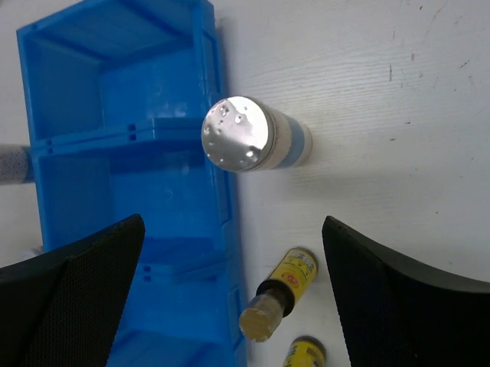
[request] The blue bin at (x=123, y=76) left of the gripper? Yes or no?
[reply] Yes.
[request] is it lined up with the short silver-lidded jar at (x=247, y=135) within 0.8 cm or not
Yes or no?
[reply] No.
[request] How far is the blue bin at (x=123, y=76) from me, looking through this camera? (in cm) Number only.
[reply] 45.1
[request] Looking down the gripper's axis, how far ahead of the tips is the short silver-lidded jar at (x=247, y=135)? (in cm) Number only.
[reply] 8.6
